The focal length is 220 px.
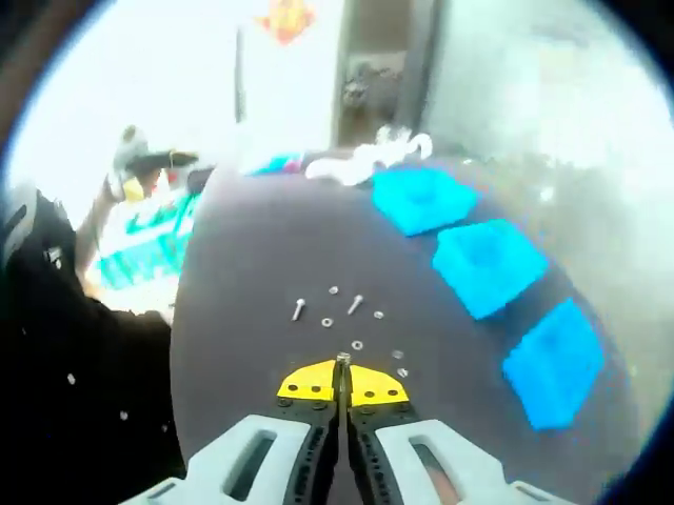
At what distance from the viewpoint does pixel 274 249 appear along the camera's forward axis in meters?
0.291

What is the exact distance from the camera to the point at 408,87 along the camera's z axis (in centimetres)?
59.9

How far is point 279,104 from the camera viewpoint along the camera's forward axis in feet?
4.026

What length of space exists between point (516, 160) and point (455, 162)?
0.846 ft

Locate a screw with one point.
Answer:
(342, 361)

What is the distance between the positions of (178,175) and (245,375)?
1.730 metres

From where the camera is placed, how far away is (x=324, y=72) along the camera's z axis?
111.5 centimetres

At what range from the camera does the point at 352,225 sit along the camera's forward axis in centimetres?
34.1

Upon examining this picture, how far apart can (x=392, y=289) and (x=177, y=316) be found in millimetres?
262

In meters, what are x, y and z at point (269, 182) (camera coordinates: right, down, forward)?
(-0.168, -0.164, 0.430)

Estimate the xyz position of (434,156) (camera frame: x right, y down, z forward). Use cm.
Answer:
(29.6, -36.0, 67.5)

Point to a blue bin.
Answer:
(554, 365)

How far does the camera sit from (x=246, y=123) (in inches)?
49.55

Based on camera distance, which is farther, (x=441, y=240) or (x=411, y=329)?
(x=441, y=240)

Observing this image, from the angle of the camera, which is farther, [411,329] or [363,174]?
[363,174]

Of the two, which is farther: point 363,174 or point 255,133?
point 255,133

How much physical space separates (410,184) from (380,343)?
12.23 inches

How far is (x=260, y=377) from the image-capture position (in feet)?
0.569

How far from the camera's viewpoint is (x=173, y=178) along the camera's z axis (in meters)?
1.202
